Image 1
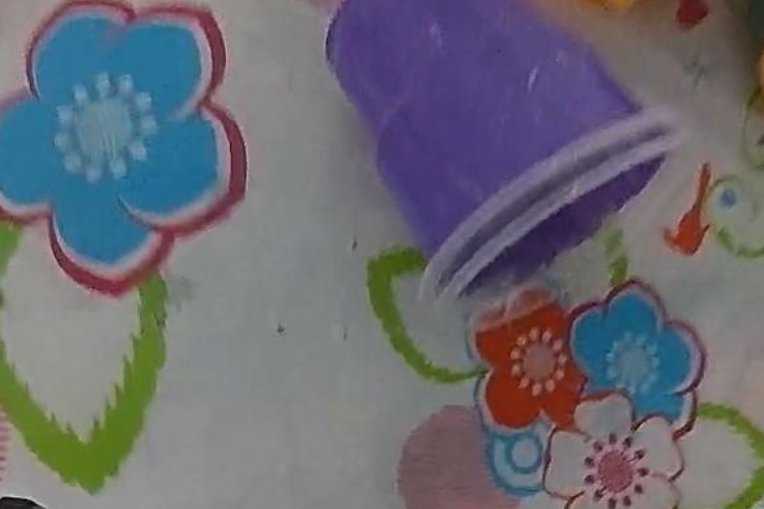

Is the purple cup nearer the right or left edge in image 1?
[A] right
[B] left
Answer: A
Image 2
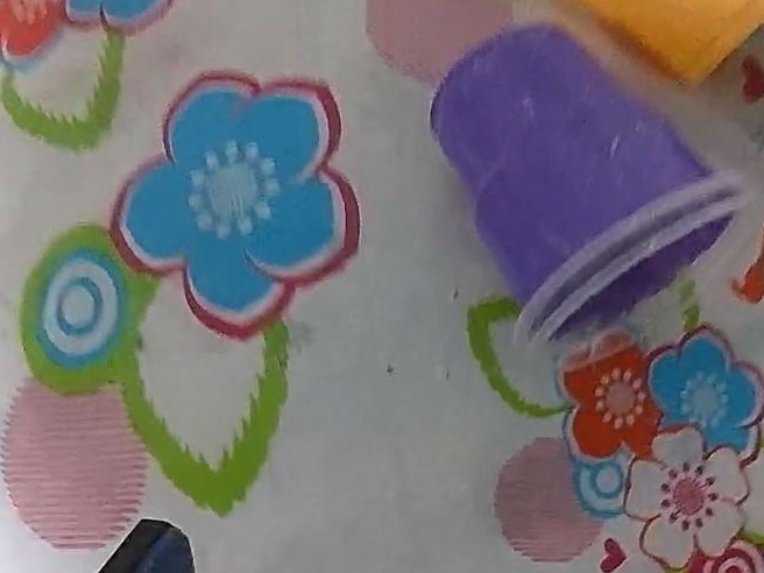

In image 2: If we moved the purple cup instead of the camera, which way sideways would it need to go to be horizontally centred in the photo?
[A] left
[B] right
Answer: A
